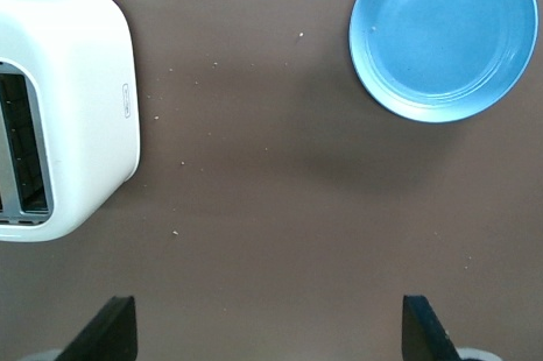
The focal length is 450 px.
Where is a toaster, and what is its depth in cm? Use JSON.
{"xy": [43, 48], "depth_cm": 35.8}
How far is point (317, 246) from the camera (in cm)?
59.6
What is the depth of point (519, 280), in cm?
60.5
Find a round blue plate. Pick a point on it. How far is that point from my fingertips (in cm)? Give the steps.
Where the fingertips would meet: pixel (271, 304), depth ≈ 16.4 cm
Round blue plate: pixel (444, 18), depth ≈ 49.0 cm
Forward = object depth - fingertip depth = 49.0 - 16.4 = 32.6 cm
Right of the fingertips ≈ 16.8 cm
Down from the fingertips ≈ -18.9 cm
Distance = √(forward² + right² + down²) = √(32.6² + 16.8² + (-18.9)²) = 41.3 cm
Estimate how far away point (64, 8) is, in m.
0.40
